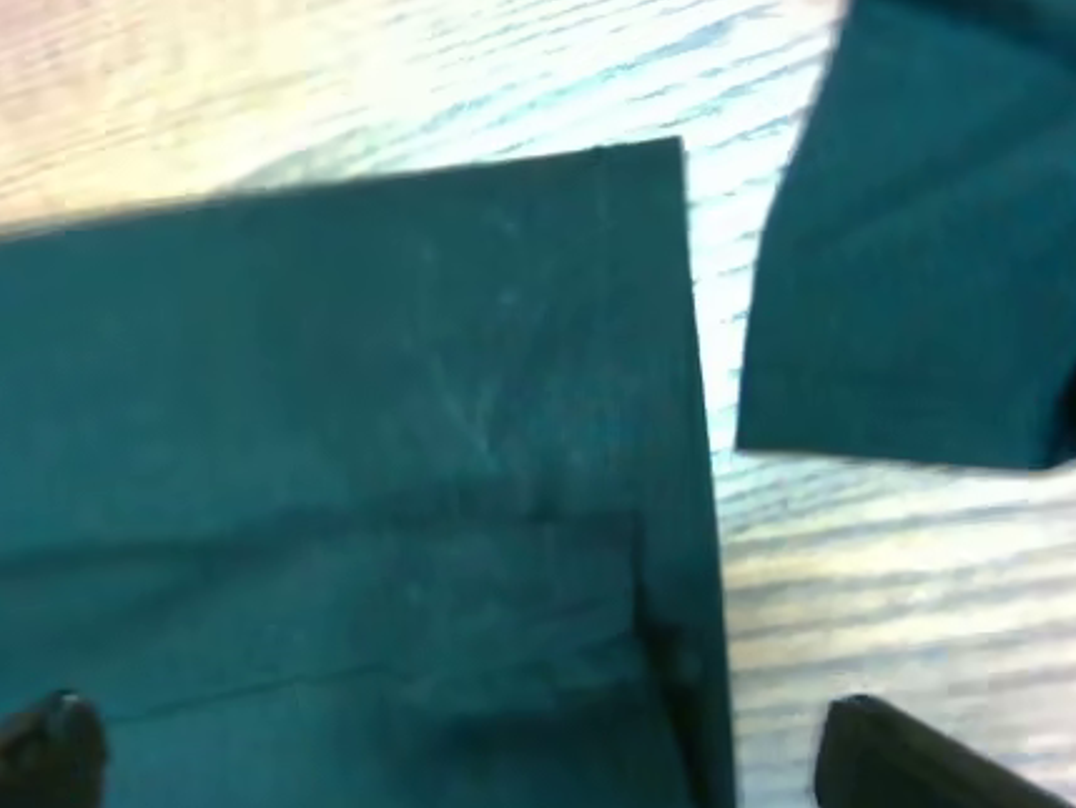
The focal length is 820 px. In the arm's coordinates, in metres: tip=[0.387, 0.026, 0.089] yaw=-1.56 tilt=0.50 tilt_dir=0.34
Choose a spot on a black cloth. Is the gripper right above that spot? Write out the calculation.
Black cloth: at (1014, 254)
Where the gripper would land: (533, 605)
Gap right in the image ≈ 0.104 m
Gap up in the image ≈ 0.079 m
Image right, in the arm's axes = (cos(yaw), sin(yaw)) = (cos(-1.56), sin(-1.56)) = (0.011, -1.000)
Image up, in the arm's axes = (-sin(yaw), cos(yaw)) = (1.000, 0.011)
Move = gap right × image right + gap up × image up = 0.104 × (0.011, -1.000) + 0.079 × (1.000, 0.011) = (0.080, -0.103) m
Target = tip + move = (0.387, 0.026) + (0.080, -0.103) = (0.467, -0.077) m
Distance to move = √(0.080² + (-0.103)²) = 0.130 m
Lined up (within 0.02 m)? 0.130 ≥ 0.02, so no
